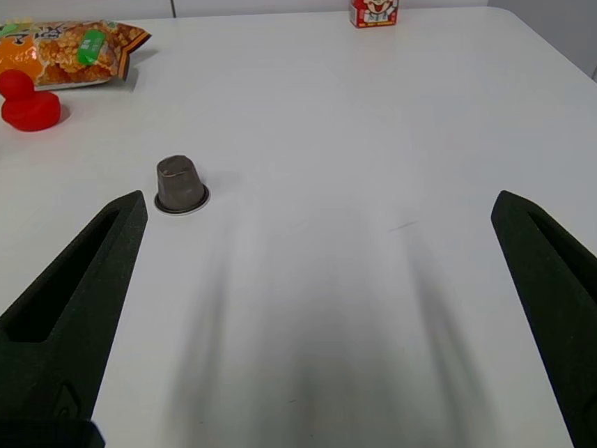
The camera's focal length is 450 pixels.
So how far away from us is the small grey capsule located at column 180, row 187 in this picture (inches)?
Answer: 11.0 inches
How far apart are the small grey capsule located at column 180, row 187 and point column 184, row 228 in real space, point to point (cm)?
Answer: 2.6 centimeters
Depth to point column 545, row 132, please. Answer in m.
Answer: 0.365 meters
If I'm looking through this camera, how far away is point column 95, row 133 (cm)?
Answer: 36.2 centimeters
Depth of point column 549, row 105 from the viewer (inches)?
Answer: 15.7 inches
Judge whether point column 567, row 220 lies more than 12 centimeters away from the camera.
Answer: Yes
